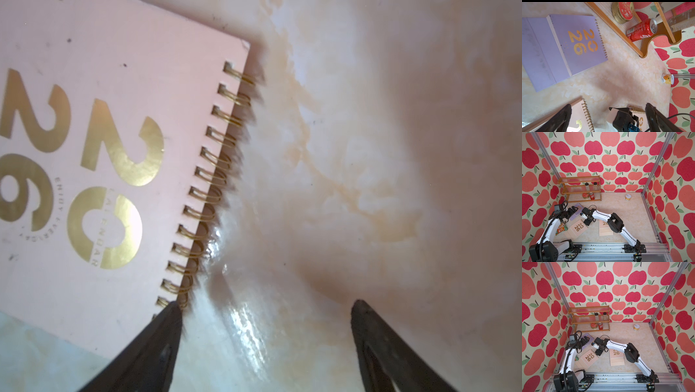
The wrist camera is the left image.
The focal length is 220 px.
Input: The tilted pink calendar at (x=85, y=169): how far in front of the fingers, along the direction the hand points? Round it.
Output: 3 cm in the pointing direction.
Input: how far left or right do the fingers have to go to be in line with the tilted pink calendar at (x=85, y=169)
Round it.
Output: 9 cm left, approximately.
